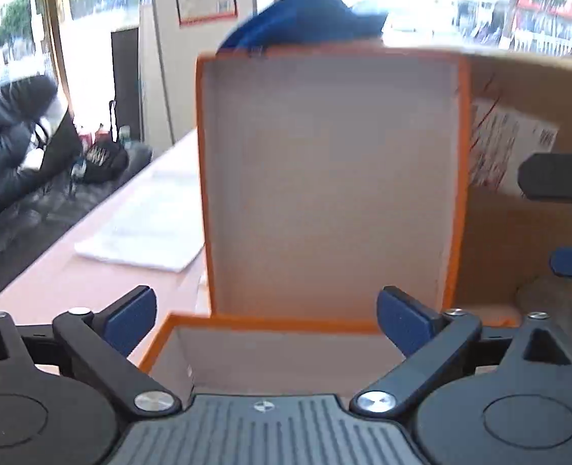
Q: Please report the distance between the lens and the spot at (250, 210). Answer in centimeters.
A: 34.5cm from the camera.
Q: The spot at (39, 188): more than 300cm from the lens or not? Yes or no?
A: No.
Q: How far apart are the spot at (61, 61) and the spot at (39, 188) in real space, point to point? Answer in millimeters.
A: Just about 1211mm.
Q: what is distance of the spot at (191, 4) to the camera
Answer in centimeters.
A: 142.0cm, roughly.
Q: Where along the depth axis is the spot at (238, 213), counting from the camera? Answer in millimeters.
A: I'd say 346mm.
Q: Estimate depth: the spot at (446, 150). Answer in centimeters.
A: The camera is 30.5cm from the spot at (446, 150).
